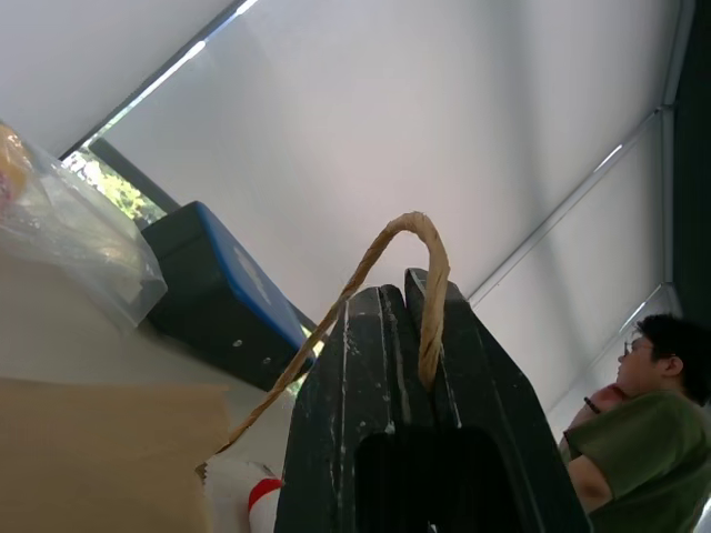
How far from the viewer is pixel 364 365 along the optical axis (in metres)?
0.062

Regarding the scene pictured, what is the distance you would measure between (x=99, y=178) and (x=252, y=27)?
1.304 feet

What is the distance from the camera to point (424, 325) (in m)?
0.065

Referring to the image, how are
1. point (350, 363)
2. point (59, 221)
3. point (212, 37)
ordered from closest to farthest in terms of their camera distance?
point (350, 363) → point (59, 221) → point (212, 37)

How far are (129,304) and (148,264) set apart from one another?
0.228 ft

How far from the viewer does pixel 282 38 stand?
0.861 meters

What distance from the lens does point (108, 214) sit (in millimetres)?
447

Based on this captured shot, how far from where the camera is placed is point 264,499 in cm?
37.1

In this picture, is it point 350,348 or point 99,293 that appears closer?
point 350,348

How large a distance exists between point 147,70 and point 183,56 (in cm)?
7.2

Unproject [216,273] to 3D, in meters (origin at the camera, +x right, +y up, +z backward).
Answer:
(-0.168, -0.010, -0.523)

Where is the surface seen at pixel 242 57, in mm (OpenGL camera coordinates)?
(-219, 399, -837)

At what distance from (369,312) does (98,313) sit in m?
0.487

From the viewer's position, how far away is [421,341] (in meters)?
0.065

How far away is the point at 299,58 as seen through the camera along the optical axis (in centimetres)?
89.8

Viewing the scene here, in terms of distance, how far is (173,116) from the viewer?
2.676 ft

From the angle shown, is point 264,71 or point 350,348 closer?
point 350,348
